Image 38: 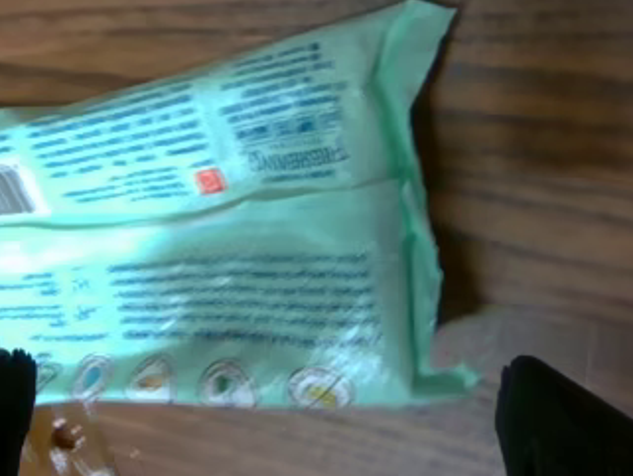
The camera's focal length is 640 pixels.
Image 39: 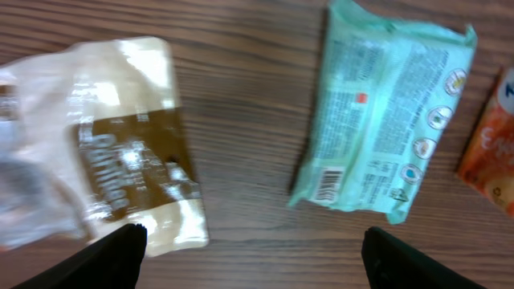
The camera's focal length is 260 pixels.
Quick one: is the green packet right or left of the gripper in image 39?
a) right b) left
a
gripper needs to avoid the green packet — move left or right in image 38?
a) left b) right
b
